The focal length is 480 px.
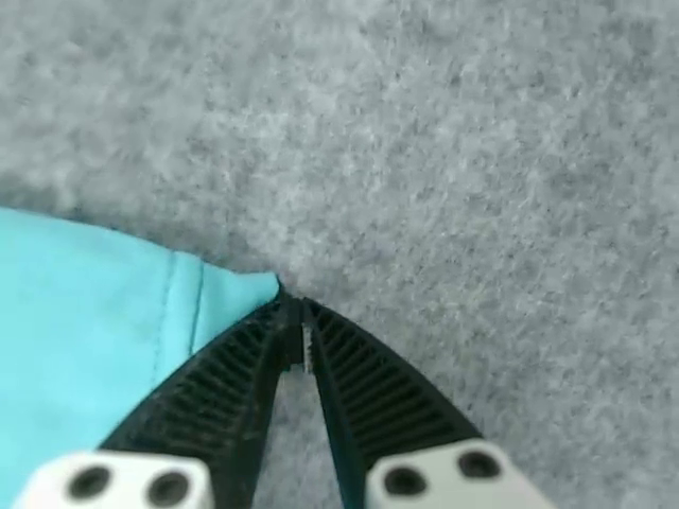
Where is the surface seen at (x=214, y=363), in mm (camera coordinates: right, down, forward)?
(-25, 24, 101)

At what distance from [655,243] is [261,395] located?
0.402 ft

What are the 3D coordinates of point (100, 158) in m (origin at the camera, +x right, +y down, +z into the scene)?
(-0.054, -0.021, 0.112)

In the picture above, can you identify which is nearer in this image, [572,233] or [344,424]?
[344,424]

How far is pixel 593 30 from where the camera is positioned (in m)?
0.13

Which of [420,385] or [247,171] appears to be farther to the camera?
[247,171]

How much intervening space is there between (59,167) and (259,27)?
5.6 cm

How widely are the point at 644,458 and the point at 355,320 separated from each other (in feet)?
0.37

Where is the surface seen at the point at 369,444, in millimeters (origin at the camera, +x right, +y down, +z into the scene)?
(6, 34, 84)

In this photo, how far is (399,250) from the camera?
127 millimetres

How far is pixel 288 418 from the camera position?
5.15 inches

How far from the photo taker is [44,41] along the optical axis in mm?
106

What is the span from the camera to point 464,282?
0.13 metres

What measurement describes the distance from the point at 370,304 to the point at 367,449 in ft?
0.16

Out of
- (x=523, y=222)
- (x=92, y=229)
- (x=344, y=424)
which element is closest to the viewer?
(x=344, y=424)

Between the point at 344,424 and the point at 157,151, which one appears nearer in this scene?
the point at 344,424

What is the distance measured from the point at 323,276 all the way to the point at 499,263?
50 mm

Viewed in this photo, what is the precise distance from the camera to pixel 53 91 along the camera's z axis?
108mm

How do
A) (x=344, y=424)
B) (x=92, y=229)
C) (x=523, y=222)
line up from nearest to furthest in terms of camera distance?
(x=344, y=424)
(x=92, y=229)
(x=523, y=222)

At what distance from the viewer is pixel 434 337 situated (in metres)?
0.14

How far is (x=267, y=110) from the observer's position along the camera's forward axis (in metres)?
0.12

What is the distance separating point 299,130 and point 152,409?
0.07 meters

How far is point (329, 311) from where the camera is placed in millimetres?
118
